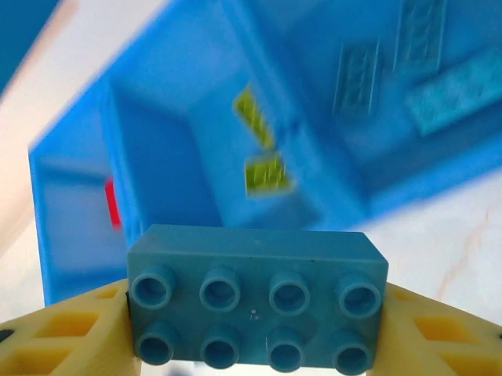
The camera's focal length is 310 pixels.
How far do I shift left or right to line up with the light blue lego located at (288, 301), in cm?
Right by 0.8 cm

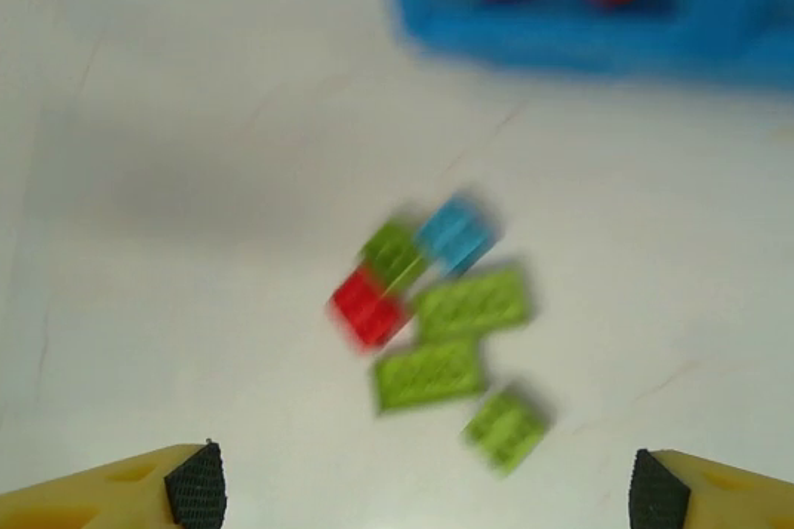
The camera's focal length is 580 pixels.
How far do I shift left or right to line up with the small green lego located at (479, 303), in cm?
Right by 2.9 cm

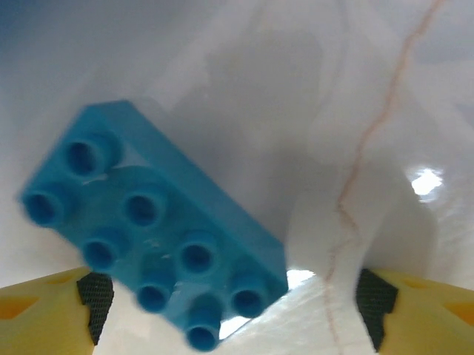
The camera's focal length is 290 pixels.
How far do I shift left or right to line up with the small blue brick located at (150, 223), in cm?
Left by 2.0 cm

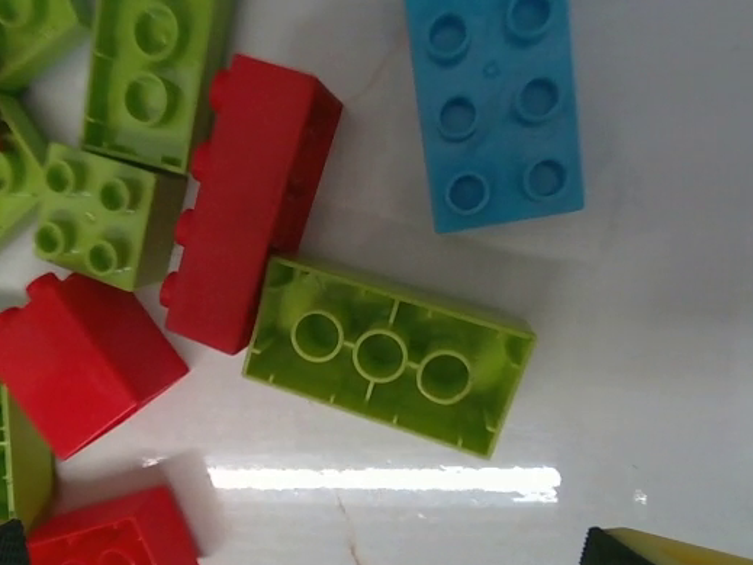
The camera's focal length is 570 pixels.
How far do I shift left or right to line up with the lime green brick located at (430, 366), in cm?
Right by 3.0 cm

